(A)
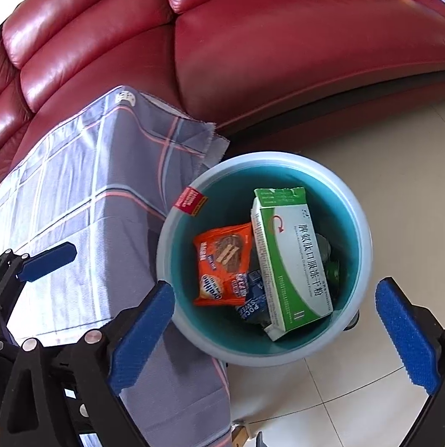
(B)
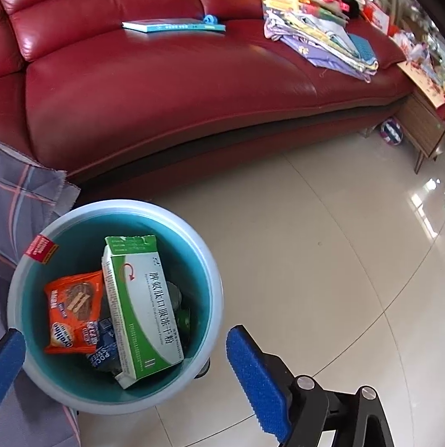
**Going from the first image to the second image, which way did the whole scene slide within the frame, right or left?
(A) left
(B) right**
A

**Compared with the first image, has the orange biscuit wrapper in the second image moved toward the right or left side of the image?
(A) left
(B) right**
A

